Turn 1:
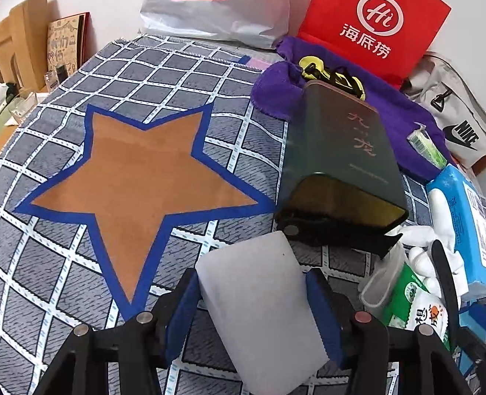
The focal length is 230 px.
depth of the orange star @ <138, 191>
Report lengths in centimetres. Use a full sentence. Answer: Seen from the camera, the orange star @ <138, 191> lies at a depth of 14.7 centimeters.
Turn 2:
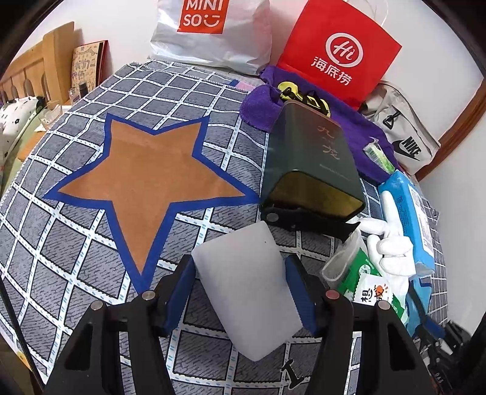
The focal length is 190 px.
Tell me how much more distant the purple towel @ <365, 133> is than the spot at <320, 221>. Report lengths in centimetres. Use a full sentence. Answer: Behind the spot at <320, 221>, at a greater camera distance, sits the purple towel @ <365, 133>, by 19.7 centimeters.
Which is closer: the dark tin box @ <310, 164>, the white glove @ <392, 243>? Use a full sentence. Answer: Between the dark tin box @ <310, 164> and the white glove @ <392, 243>, the one closer to the camera is the dark tin box.
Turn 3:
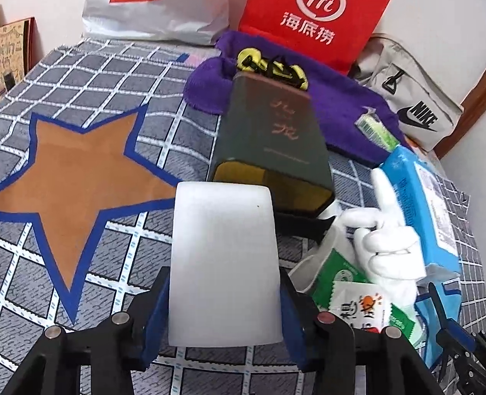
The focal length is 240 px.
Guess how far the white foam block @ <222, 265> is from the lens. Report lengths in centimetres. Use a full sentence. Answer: The depth of the white foam block @ <222, 265> is 10.0 centimeters.
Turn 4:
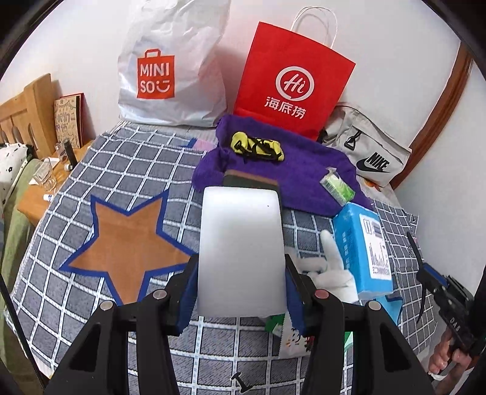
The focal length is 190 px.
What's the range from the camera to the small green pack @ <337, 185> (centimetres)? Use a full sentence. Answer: The estimated depth of the small green pack @ <337, 185> from the camera is 35.3 centimeters.
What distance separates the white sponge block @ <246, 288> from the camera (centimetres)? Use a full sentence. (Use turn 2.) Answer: The white sponge block @ <246, 288> is at a depth of 10.6 centimeters.
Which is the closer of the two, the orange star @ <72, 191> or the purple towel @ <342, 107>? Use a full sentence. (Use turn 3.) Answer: The nearer to the camera, of the orange star @ <72, 191> and the purple towel @ <342, 107>, is the orange star.
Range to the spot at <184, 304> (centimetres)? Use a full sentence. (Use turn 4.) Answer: The estimated depth of the spot at <184, 304> from the camera is 7.3 centimeters.
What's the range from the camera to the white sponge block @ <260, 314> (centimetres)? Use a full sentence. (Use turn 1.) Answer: Seen from the camera, the white sponge block @ <260, 314> lies at a depth of 10.1 centimeters.
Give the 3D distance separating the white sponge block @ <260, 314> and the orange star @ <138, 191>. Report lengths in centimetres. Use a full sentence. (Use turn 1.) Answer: The direct distance between the white sponge block @ <260, 314> and the orange star @ <138, 191> works out to 11.2 centimeters.
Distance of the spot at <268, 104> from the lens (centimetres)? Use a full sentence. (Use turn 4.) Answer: The picture puts the spot at <268, 104> at a depth of 37.3 centimeters.
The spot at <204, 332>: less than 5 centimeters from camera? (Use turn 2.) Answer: Nope
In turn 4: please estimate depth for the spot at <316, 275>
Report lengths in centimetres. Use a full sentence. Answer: The spot at <316, 275> lies at roughly 21.7 centimeters from the camera.
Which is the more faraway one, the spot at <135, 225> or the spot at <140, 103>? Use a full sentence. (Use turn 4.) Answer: Of the spot at <135, 225> and the spot at <140, 103>, the one farther from the camera is the spot at <140, 103>.
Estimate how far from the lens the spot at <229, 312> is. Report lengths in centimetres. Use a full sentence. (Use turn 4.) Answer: The camera is separated from the spot at <229, 312> by 9.5 centimeters.
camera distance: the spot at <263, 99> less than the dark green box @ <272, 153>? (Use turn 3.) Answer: Nope
